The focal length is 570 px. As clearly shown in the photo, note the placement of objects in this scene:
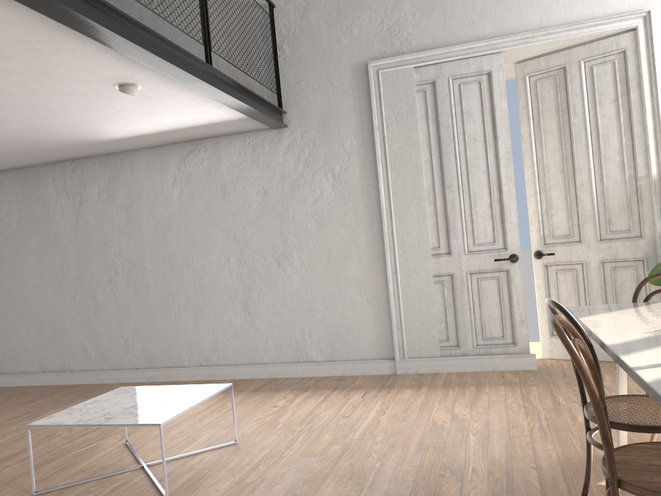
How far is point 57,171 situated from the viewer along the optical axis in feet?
20.8

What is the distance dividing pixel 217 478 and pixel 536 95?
4.30 meters

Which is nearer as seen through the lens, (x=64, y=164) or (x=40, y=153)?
(x=40, y=153)

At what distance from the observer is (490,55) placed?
16.7 ft

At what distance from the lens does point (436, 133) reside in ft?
17.3

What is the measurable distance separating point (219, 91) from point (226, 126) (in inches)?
46.5

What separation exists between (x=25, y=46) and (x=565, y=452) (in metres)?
3.66

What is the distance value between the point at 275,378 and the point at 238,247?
1363mm

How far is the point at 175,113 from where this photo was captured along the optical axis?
4.78 metres

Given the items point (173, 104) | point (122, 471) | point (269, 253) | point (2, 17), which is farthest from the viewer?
point (269, 253)

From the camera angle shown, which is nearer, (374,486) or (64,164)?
(374,486)

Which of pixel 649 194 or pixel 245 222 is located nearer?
pixel 649 194

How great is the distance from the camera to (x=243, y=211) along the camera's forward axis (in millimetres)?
5762

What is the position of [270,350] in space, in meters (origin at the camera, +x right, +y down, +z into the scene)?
(-0.60, 0.97, 5.72)

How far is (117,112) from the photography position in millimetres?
4563

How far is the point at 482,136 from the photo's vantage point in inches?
203

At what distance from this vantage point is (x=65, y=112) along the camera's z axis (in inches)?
174

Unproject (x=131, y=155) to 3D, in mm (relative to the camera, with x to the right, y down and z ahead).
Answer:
(-2119, -1038, 6090)

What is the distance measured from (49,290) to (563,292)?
17.8 feet

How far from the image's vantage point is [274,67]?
5.47 m

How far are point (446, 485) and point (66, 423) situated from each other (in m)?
2.04

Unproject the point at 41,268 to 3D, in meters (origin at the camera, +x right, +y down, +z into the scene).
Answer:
(-3.25, 0.17, 6.44)

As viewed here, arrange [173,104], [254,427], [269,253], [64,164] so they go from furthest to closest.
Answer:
[64,164]
[269,253]
[173,104]
[254,427]
